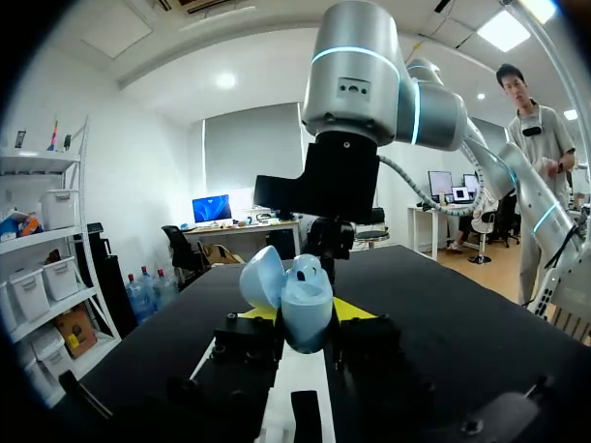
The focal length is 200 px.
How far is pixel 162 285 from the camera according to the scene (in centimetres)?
151.3

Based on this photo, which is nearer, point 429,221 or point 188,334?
point 188,334

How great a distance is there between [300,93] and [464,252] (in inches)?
126.63

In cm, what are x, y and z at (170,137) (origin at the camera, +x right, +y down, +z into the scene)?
(-187.5, -123.8, 243.9)

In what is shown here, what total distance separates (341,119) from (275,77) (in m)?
2.546

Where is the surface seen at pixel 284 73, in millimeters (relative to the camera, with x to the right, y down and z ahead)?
(-153, -1768, 1978)

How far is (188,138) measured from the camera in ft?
9.461

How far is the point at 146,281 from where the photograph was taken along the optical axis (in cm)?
153.1

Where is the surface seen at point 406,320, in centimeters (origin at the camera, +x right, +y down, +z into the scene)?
(16.5, 15.0, 24.6)

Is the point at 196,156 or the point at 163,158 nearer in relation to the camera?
the point at 163,158

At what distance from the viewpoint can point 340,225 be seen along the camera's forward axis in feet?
0.544

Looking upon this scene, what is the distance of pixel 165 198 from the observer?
2366 mm

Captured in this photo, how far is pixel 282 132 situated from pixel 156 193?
1976mm

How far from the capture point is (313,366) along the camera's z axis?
19.2cm

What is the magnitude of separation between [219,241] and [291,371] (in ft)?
9.108

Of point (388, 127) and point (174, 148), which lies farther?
point (174, 148)

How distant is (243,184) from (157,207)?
128.8cm

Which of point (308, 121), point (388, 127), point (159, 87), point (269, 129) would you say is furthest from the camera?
point (269, 129)

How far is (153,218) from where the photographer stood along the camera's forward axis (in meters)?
2.087

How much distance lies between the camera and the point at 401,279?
39.4 centimetres

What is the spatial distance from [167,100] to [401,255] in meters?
2.985

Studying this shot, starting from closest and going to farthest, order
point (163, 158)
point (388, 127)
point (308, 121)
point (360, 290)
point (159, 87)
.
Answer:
point (388, 127) < point (308, 121) < point (360, 290) < point (159, 87) < point (163, 158)

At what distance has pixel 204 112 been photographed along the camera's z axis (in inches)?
101.77
